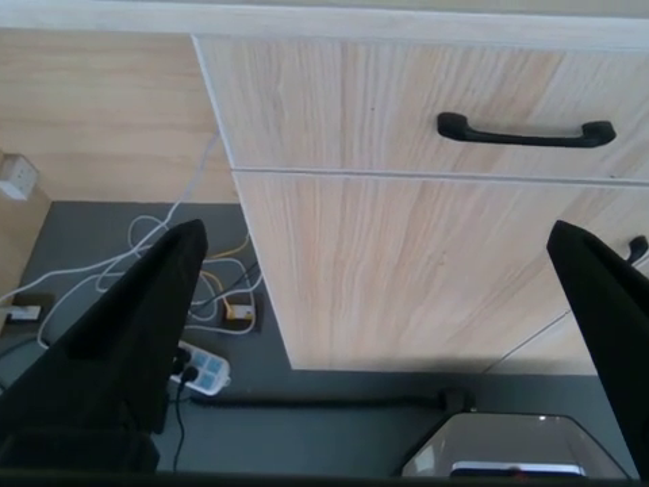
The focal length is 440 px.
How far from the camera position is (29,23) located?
26.0 centimetres

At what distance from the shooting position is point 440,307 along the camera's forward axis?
623mm

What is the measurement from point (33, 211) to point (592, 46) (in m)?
1.185

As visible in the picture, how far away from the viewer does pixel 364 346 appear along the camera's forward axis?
796mm

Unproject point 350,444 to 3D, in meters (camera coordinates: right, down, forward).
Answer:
(0.057, 0.418, 0.931)

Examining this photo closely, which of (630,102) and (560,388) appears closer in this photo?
(630,102)

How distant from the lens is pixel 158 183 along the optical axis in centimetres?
108.7

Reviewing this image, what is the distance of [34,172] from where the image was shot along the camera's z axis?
1057 mm

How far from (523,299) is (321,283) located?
0.276m

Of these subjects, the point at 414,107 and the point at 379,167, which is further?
the point at 379,167

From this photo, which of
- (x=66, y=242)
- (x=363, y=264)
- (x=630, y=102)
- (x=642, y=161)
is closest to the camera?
(x=630, y=102)

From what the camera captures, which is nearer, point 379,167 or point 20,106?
point 379,167

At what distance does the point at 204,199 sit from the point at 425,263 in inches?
30.02

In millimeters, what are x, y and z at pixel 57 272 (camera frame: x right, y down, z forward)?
(-611, 67, 1069)

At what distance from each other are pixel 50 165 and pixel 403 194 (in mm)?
956

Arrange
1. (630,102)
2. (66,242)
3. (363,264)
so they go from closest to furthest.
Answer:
(630,102), (363,264), (66,242)

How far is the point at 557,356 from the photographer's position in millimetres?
836

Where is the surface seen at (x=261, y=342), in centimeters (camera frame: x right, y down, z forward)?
(-13.7, 22.1, 101.1)

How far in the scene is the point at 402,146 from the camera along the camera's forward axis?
1.114 feet

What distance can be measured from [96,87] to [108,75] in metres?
0.045

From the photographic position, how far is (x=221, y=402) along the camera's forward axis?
3.150 ft

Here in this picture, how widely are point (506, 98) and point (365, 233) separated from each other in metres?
0.197

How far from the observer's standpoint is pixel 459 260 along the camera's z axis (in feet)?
1.639
